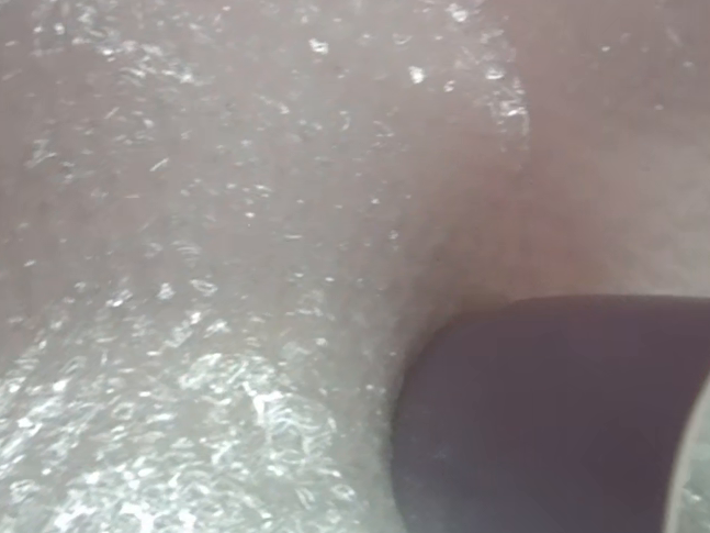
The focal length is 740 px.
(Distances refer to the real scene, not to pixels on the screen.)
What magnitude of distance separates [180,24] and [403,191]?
0.078 metres

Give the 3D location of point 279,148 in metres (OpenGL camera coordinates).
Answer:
(-0.021, 0.030, -0.194)

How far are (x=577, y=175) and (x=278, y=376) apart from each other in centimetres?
12.1

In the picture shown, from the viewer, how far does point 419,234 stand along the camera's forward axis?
219 millimetres

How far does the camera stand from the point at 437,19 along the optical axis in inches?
8.75

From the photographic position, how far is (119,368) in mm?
171

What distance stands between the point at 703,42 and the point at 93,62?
22.6 cm

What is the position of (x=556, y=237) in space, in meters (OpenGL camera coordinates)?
(0.061, 0.010, -0.249)

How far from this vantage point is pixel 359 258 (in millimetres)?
208

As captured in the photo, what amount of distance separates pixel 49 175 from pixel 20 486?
0.066 metres

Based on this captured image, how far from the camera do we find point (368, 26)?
20.9 centimetres

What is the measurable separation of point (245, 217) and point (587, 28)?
139mm

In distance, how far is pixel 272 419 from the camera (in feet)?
0.638

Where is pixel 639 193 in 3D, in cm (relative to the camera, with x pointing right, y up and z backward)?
(9.2, 2.4, -27.0)

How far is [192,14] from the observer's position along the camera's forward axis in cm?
17.9

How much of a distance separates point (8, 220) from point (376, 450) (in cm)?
11.5

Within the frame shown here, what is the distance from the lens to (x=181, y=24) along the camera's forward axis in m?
0.178

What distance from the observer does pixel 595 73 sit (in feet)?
0.849

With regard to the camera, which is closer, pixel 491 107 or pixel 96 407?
pixel 96 407
